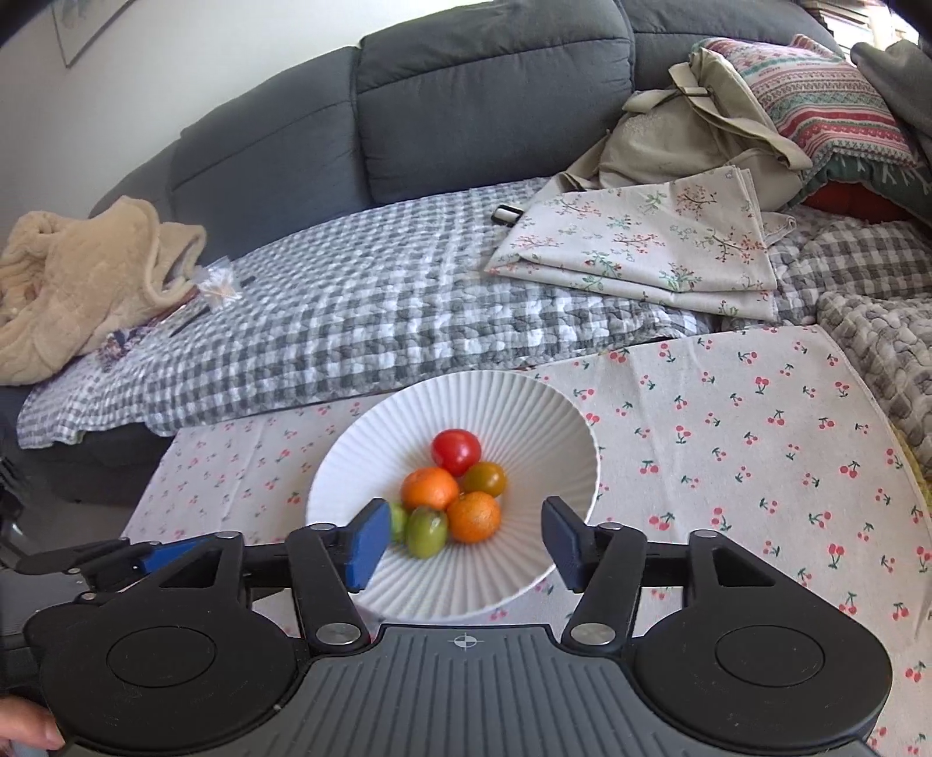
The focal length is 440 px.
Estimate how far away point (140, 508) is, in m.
0.429
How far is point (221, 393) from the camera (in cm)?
49.7
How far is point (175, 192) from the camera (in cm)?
89.6
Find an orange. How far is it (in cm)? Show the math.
Location: (430, 488)
Opposite edges: (401, 487), (459, 489)
Span in pixels = √((459 − 401)² + (489 − 487)²) = 58 px
True span ≈ 4.2 cm
Distance from the camera = focal length × true span / span in pixels = 440 × 4.2 / 58 = 31.9 cm
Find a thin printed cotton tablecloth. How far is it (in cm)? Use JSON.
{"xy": [758, 443], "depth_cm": 27.6}
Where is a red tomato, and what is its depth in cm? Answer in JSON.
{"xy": [456, 452], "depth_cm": 31.9}
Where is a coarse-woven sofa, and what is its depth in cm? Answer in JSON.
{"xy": [490, 88], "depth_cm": 66.2}
